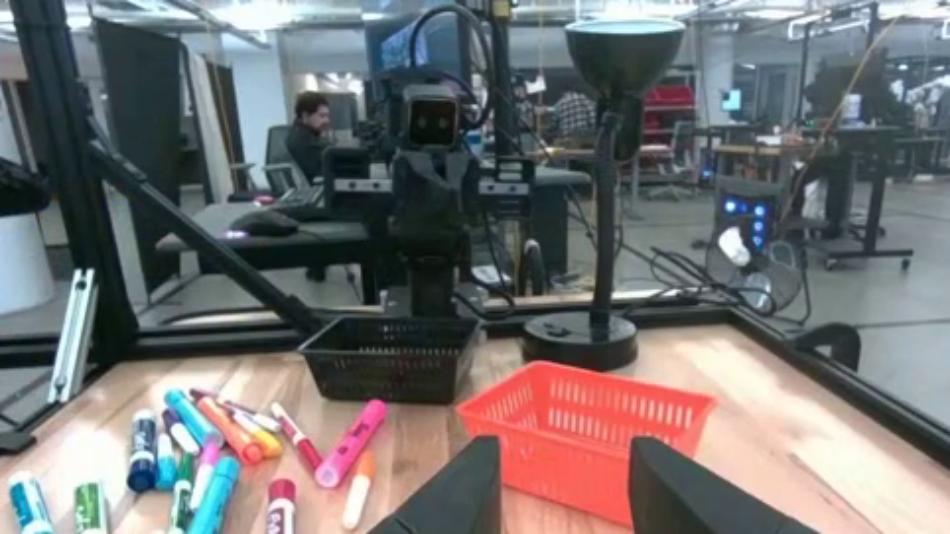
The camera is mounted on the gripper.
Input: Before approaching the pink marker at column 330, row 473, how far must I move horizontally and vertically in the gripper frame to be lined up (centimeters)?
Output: Left 13.7 centimeters; down 19.2 centimeters
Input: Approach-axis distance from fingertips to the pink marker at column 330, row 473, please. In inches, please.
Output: 12.0 inches
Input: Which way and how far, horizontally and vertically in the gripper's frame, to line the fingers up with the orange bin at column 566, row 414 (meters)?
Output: Right 0.039 meters; down 0.178 meters
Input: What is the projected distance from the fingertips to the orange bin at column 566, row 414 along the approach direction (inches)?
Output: 14.7 inches
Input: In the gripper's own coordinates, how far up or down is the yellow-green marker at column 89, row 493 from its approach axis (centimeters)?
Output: Down 18.4 centimeters
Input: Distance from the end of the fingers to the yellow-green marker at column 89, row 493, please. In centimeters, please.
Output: 43.3 centimeters
